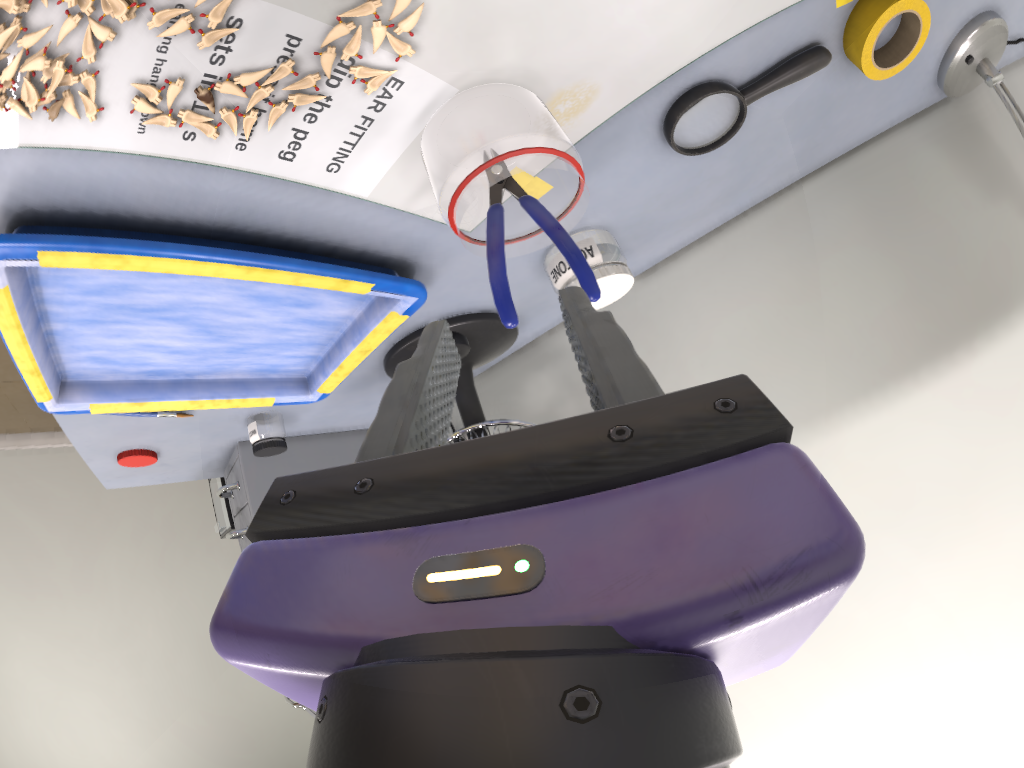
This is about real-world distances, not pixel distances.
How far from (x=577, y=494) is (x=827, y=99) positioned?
48.5 centimetres

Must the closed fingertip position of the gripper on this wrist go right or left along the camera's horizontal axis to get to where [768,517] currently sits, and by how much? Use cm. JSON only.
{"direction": "right", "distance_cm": 3.7}

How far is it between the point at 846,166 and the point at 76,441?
1213 mm

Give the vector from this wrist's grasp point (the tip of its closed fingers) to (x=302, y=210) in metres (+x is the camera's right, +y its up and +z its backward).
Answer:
(-0.151, 0.100, -0.061)

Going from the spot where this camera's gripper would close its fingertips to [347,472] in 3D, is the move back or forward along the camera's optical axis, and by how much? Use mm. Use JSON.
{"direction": "back", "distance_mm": 104}

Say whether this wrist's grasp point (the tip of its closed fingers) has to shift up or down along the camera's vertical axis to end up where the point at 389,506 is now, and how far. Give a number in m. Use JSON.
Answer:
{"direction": "down", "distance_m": 0.049}

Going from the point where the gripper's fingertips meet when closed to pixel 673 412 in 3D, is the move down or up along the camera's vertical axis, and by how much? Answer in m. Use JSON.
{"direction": "down", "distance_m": 0.032}

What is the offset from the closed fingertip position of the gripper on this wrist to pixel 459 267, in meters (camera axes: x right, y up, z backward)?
(-0.053, 0.094, -0.217)

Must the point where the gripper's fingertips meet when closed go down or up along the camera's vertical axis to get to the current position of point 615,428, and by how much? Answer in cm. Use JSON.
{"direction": "down", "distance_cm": 3.4}

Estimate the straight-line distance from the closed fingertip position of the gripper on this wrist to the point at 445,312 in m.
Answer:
0.32

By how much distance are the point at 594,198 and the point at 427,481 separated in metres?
0.36

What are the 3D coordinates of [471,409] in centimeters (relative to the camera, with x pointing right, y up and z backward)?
(-5.7, -3.6, -55.7)

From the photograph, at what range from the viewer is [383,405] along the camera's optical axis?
124 millimetres

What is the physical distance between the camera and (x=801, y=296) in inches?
16.76

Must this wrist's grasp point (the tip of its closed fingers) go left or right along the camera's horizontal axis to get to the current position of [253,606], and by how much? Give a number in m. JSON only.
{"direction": "left", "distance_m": 0.042}

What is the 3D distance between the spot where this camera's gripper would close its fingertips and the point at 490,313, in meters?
0.35

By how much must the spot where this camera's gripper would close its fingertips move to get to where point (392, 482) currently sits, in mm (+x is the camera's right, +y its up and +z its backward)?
(-21, -45, 111)

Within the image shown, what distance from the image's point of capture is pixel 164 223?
0.609ft

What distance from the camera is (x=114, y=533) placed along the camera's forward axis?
1.45 meters

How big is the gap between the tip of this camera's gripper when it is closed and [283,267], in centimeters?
18.3
